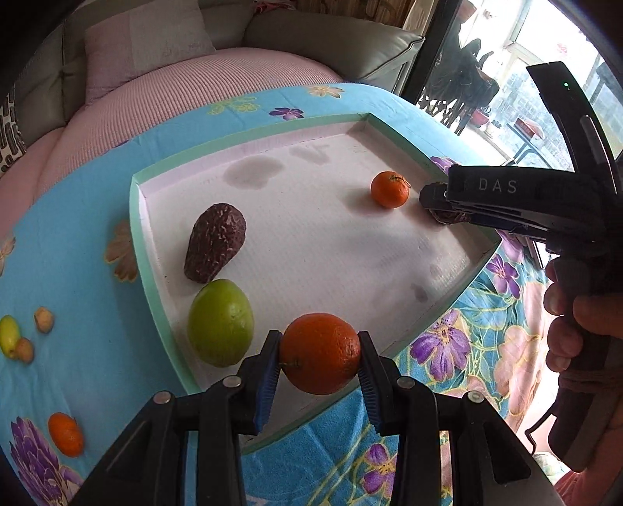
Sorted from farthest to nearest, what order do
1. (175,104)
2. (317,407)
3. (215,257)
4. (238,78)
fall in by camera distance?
(238,78), (175,104), (215,257), (317,407)

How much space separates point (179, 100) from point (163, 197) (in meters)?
0.273

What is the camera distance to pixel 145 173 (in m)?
0.161

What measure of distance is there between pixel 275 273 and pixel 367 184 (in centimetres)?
13.7

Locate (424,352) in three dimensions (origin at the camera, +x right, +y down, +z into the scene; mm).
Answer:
(82, 59, 161)

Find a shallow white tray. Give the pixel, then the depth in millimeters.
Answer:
(249, 153), 221 millimeters

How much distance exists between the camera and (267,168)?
0.217 m

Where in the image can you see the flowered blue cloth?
[70,249]

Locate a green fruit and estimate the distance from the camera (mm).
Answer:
[220, 323], 113 mm

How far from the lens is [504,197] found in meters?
0.084

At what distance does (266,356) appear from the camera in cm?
9.7

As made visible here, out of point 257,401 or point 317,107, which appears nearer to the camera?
point 257,401

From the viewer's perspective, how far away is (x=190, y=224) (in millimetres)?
175

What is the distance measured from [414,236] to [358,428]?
169 mm

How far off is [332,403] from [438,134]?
434 millimetres

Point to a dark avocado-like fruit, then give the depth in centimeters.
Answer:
(215, 241), 14.1 centimeters

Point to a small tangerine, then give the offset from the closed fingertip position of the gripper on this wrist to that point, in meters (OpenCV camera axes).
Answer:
[390,190], offset (0.066, -0.109, 0.064)

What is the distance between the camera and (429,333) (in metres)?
0.169

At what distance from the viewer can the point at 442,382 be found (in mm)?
153

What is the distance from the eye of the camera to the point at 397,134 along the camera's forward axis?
249 millimetres

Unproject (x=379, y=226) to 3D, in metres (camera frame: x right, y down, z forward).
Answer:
(0.056, -0.043, 0.205)

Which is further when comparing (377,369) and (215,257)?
(215,257)

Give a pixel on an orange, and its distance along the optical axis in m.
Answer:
(319, 353), 0.096 m
